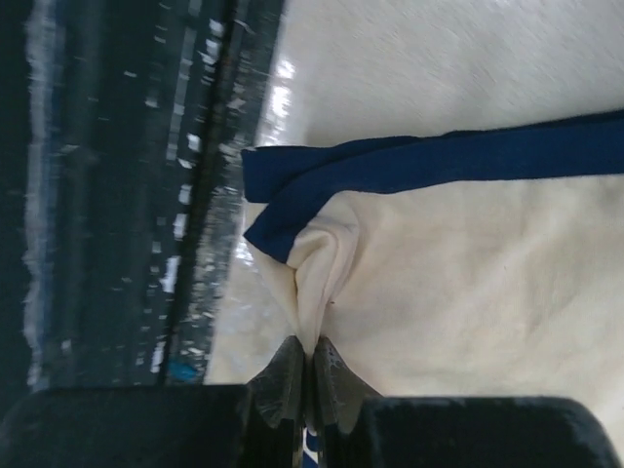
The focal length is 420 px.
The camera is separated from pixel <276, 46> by 14.4 centimeters.
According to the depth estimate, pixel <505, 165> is 13.5 centimeters from the camera.
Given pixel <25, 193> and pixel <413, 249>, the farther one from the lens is pixel <25, 193>.
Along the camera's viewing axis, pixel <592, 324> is 14.3 centimeters out.
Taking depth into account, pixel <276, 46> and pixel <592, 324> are 14.4 centimeters apart.
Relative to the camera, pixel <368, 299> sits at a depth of 15.7 centimeters.
